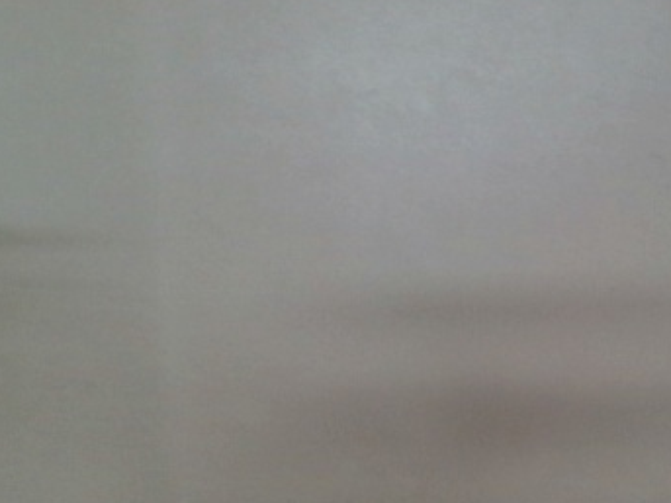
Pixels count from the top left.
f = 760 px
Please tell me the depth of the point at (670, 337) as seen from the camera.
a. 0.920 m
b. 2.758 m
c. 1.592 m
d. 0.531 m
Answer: d. 0.531 m
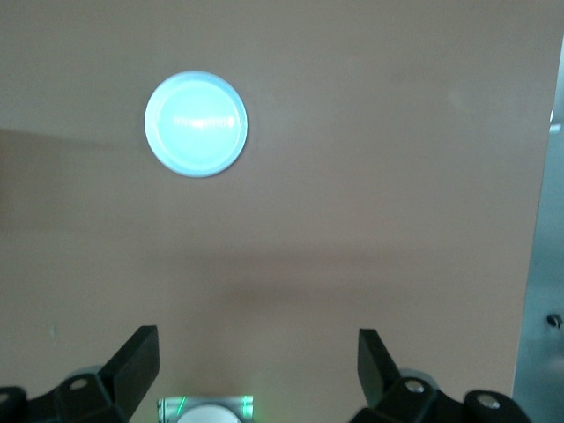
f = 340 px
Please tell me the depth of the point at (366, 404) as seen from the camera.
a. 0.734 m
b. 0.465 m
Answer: a. 0.734 m
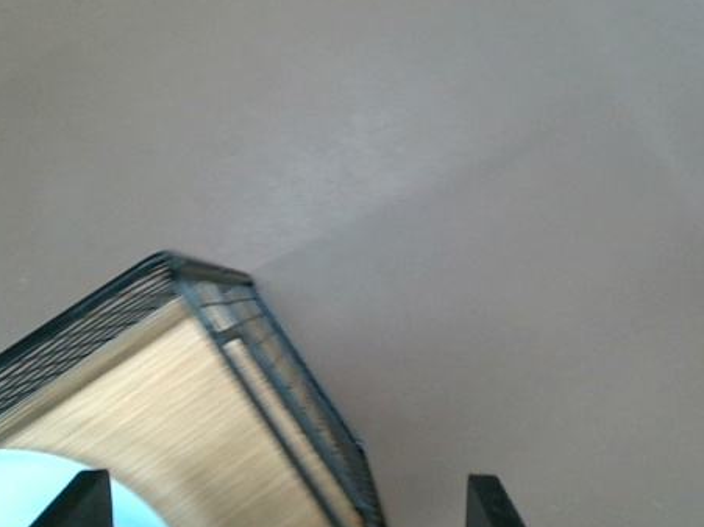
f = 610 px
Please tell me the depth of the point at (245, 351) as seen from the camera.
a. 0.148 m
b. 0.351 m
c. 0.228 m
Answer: c. 0.228 m
